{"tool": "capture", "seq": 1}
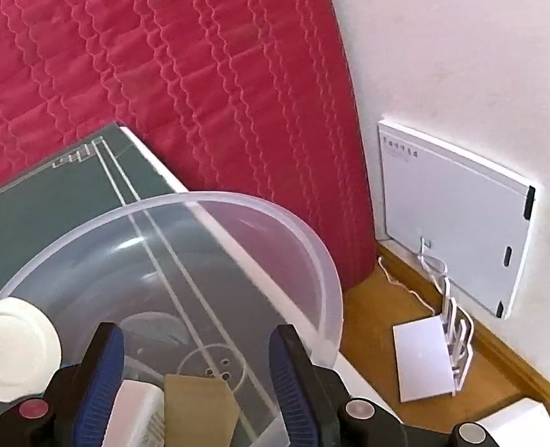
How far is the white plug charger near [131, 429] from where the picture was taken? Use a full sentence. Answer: The photo places the white plug charger near [131, 429] at a depth of 14 cm.
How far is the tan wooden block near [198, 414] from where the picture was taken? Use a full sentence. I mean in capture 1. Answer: From the look of it, the tan wooden block near [198, 414] is 15 cm from the camera.
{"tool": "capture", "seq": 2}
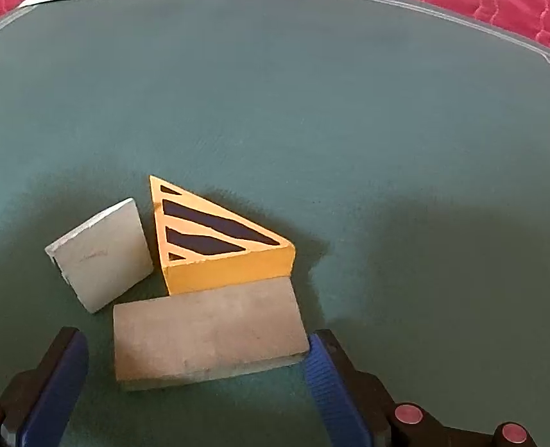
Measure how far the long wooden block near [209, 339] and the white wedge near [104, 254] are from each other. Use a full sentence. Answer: The actual distance between the long wooden block near [209, 339] and the white wedge near [104, 254] is close to 4 cm.
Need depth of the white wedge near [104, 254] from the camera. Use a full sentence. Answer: From where the picture was taken, the white wedge near [104, 254] is about 12 cm away.
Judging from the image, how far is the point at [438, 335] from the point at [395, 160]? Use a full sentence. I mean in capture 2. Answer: As the crow flies, the point at [438, 335] to the point at [395, 160] is 10 cm.
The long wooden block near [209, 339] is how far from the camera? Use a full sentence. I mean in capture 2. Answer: The long wooden block near [209, 339] appears at a camera distance of 12 cm.
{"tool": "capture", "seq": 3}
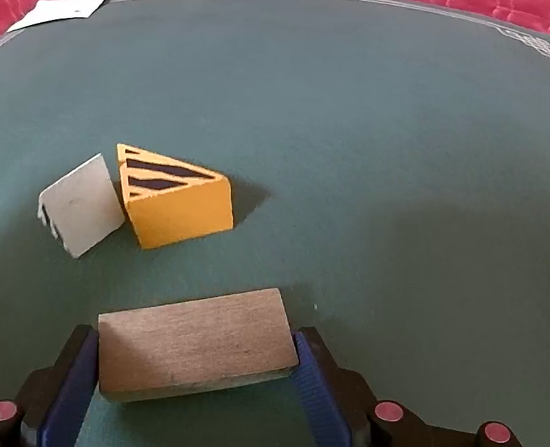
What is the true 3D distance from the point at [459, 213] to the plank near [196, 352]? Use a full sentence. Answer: The real-world distance between the point at [459, 213] and the plank near [196, 352] is approximately 14 cm.
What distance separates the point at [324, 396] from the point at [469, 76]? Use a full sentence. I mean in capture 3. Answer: The point at [469, 76] lies at a distance from the point at [324, 396] of about 30 cm.
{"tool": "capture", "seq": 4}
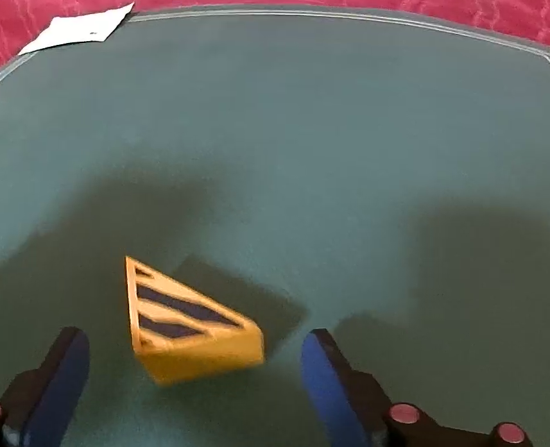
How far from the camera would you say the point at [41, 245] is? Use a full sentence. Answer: The distance from the camera to the point at [41, 245] comes out to 18 cm.
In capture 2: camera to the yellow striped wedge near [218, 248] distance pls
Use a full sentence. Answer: Relative to the camera, the yellow striped wedge near [218, 248] sits at a depth of 12 cm.
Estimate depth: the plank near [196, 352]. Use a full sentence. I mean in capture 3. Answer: In camera coordinates, the plank near [196, 352] has a depth of 11 cm.
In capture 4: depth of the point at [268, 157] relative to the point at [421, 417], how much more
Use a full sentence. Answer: The depth of the point at [268, 157] exceeds that of the point at [421, 417] by 15 cm.
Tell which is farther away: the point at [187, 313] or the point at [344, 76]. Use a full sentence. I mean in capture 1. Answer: Looking at the point at [187, 313] and the point at [344, 76], the one further back is the point at [344, 76].
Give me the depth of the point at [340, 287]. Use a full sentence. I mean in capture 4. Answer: The point at [340, 287] appears at a camera distance of 16 cm.
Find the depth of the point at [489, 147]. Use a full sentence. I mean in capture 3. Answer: The distance from the camera to the point at [489, 147] comes out to 22 cm.
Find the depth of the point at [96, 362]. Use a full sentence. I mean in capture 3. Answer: The z-distance from the camera to the point at [96, 362] is 10 cm.
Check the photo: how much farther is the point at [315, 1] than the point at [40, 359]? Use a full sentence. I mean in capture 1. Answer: From the viewpoint, the point at [315, 1] is farther than the point at [40, 359] by approximately 53 cm.
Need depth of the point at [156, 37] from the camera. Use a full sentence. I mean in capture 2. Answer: The distance from the camera to the point at [156, 37] comes out to 29 cm.
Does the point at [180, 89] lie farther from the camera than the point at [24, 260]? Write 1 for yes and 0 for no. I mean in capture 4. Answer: 1
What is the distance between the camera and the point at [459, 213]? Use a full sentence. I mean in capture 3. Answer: From the look of it, the point at [459, 213] is 18 cm from the camera.
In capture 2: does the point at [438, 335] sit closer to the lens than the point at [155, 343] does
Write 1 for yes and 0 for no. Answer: 0
